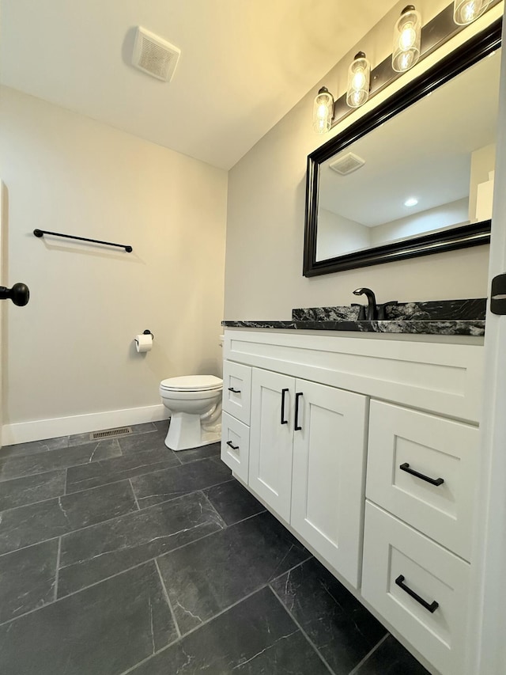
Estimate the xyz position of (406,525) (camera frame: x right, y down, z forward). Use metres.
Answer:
(0.35, 0.43, 0.60)

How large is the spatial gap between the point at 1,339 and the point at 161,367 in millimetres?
1038

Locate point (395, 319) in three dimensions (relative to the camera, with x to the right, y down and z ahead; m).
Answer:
(0.58, -0.07, 1.06)

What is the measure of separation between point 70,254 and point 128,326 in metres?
0.63

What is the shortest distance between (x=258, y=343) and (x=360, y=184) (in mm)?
980

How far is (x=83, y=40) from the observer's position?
1361mm

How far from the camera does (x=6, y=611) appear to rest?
75cm

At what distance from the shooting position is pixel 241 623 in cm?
74

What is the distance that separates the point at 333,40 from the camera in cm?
132

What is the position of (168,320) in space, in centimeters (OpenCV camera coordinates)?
(-74, -14, 226)

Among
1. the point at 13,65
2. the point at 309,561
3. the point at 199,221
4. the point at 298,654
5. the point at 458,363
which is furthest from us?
the point at 199,221

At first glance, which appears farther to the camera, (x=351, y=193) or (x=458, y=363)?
(x=351, y=193)

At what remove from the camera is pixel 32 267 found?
175 centimetres

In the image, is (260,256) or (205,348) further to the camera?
(205,348)

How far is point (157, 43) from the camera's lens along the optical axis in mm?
1359

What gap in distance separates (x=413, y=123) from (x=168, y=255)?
5.96 ft

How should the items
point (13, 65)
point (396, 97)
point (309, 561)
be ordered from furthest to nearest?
point (13, 65), point (396, 97), point (309, 561)

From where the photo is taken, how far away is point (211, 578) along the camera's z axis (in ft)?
2.85

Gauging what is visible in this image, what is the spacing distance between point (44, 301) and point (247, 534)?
6.29ft

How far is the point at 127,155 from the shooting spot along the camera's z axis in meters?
2.01

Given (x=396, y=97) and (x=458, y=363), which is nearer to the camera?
(x=458, y=363)

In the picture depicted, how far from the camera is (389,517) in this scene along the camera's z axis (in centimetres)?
62

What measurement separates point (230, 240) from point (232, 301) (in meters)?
0.57
